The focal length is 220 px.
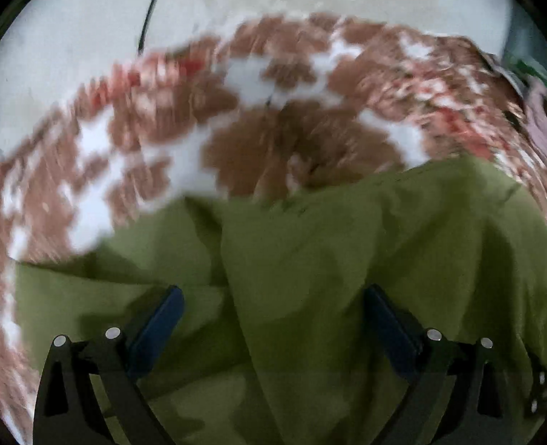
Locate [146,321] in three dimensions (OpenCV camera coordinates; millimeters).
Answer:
(-53, 41, 75)

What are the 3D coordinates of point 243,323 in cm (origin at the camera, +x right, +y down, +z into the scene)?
(-1.6, 5.5, 11.2)

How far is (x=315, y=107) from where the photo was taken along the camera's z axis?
0.869 ft

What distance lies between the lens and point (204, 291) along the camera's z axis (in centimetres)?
12.7

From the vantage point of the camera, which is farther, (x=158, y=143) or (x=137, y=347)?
(x=158, y=143)

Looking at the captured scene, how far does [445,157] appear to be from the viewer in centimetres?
21.0

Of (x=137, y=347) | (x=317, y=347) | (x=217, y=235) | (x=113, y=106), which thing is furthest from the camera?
(x=113, y=106)

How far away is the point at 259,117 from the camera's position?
0.253 meters

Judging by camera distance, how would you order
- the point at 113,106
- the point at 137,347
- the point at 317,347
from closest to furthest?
the point at 137,347, the point at 317,347, the point at 113,106

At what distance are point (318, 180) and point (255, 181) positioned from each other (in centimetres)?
5.7

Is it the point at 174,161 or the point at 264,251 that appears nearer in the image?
the point at 264,251

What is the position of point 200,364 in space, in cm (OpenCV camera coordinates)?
(-4.2, 8.2, 10.4)

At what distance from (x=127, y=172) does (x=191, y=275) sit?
0.169m

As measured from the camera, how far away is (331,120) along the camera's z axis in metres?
0.249

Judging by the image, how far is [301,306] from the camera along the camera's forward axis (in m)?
0.114

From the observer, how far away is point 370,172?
203 millimetres

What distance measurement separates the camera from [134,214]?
0.601 feet

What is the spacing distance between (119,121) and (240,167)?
24.4cm

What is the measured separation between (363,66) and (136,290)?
445mm

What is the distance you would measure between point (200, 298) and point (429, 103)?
428 mm

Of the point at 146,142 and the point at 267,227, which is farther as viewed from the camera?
the point at 146,142

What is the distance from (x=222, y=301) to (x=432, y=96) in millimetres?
449

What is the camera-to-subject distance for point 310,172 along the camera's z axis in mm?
204
